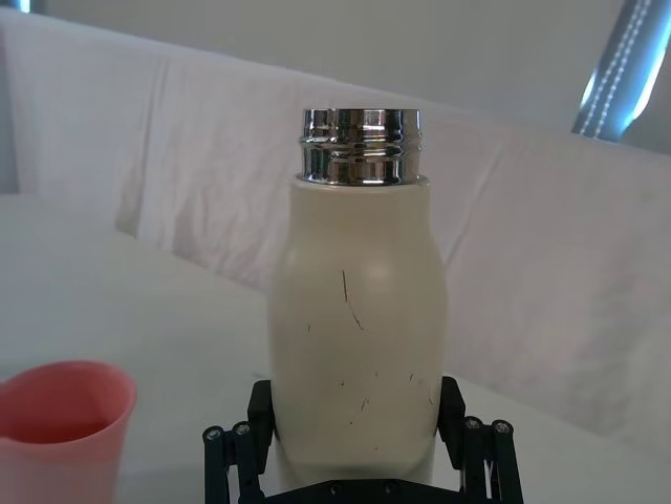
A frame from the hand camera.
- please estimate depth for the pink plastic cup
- 239 mm
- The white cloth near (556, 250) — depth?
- 493 mm
